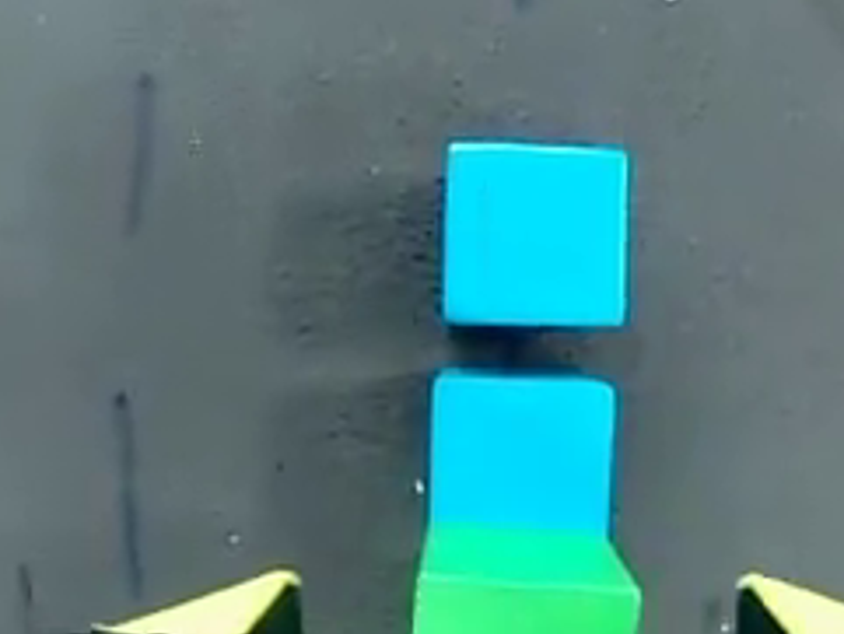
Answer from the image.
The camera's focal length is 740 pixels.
[request] Before I do anything, I need to know how wide the matte blue cube near (534,211) is.
A. 1.2 in
B. 1.8 in
[reply] A. 1.2 in
[request] Tell me how far into the scene the matte blue cube near (534,211) sits, measured from the camera.
A. 20.8 in
B. 10.0 in
C. 4.8 in
[reply] C. 4.8 in
[request] From this vantage point, how far off is the green cube near (527,614)?
A. 7.8 in
B. 5.3 in
C. 3.6 in
D. 2.5 in
[reply] C. 3.6 in
[request] What distance is there between the matte blue cube near (534,211) and the green cube near (527,614)?
A. 1.4 in
B. 2.5 in
[reply] B. 2.5 in
